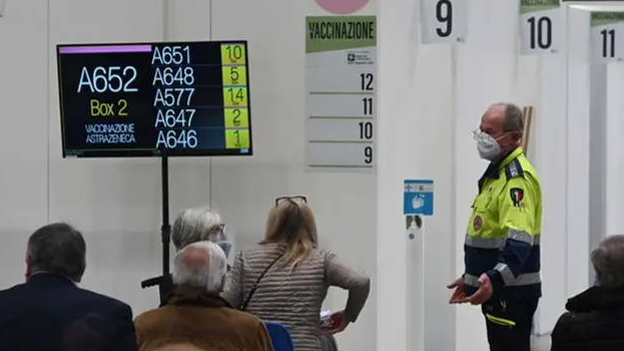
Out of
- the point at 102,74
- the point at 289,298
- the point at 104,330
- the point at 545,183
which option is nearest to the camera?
the point at 104,330

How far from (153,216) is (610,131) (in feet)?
25.4

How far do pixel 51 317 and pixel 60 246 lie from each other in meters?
0.38

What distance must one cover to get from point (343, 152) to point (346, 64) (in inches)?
17.7

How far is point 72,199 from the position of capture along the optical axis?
1361cm

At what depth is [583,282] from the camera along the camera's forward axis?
63.8ft

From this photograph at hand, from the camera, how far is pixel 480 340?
53.5 ft

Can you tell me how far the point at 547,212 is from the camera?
57.5 feet

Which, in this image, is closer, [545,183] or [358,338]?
[358,338]

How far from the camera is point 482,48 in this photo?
15.9 metres

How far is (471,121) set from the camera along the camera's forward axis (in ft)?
51.6

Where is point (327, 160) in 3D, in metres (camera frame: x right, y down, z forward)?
(0.08, -0.07, 12.88)

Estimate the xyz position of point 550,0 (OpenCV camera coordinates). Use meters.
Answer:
(1.60, -1.17, 16.98)

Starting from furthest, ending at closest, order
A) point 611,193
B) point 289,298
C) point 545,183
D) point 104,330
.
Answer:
point 611,193, point 545,183, point 289,298, point 104,330

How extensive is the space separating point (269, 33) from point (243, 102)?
148 cm

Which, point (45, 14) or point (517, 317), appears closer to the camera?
point (517, 317)

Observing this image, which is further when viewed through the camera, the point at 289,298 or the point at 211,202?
the point at 211,202

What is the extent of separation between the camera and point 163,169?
1216 cm

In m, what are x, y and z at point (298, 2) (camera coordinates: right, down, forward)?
(-0.07, -0.88, 12.97)

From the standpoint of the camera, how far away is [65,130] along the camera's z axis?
1207 cm

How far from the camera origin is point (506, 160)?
10.6m

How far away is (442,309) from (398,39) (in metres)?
2.54

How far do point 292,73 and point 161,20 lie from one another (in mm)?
800
